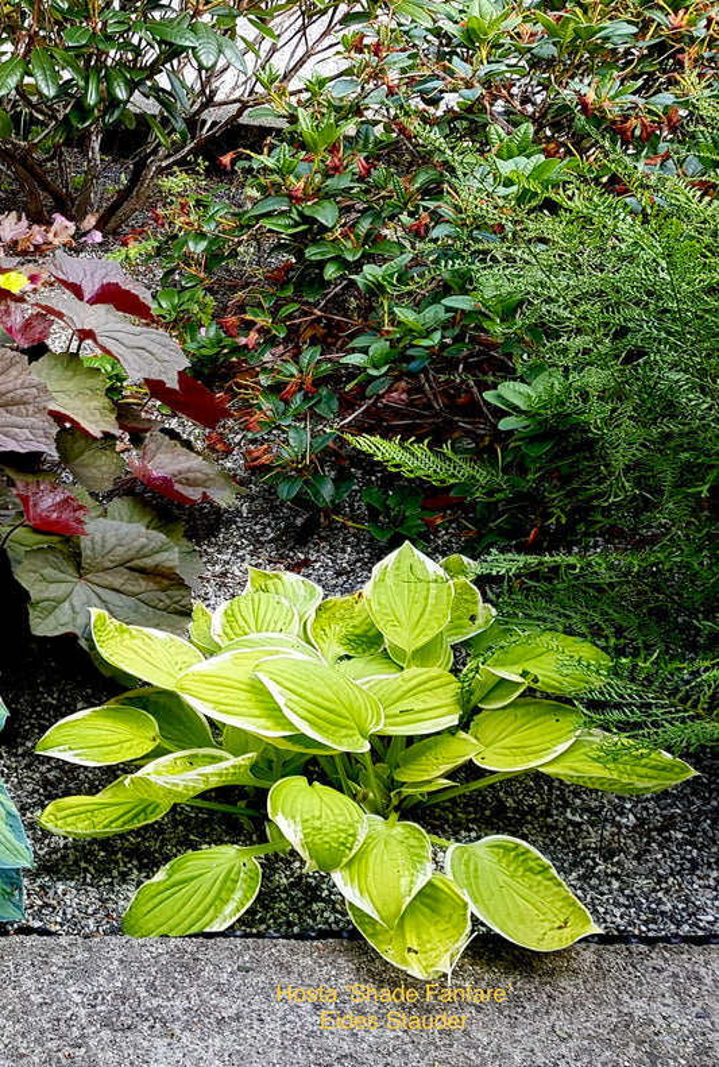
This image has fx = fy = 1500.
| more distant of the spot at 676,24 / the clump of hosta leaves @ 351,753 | the spot at 676,24 |
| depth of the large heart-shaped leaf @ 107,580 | 132 cm |
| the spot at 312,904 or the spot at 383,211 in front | the spot at 312,904 |
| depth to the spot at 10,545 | 132 cm |
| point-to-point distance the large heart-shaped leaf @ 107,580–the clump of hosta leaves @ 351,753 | 26 cm |
